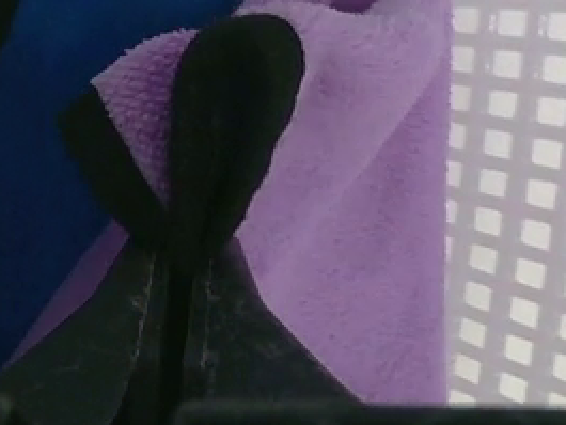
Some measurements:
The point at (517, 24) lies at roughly 21 cm from the camera.
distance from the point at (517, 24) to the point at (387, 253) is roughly 7 cm
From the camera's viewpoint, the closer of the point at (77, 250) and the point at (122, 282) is the point at (122, 282).
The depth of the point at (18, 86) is 17 cm.
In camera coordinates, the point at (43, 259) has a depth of 19 cm.
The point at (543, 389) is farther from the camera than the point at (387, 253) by 4 cm.
